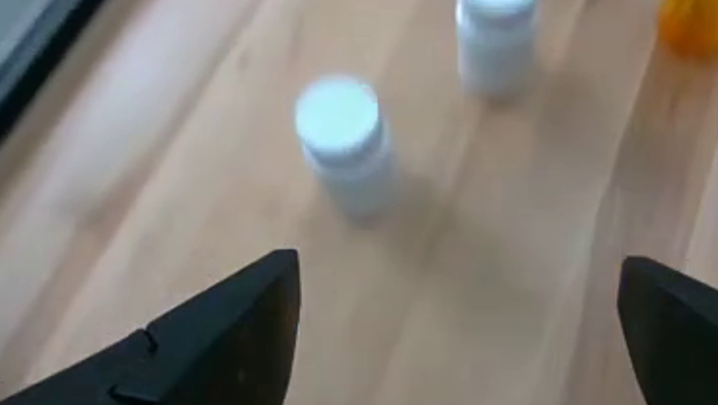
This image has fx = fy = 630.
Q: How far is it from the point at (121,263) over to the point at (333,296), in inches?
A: Roughly 4.4 inches in a straight line.
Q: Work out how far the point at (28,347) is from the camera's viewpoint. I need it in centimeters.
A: I'd estimate 32.2 centimeters.
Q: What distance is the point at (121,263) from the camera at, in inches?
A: It's 13.0 inches away.
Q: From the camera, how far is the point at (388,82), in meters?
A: I'd estimate 0.343 meters.
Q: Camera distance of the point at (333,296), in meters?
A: Somewhere near 0.304 meters.
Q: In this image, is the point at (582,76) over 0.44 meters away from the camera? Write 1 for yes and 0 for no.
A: 0
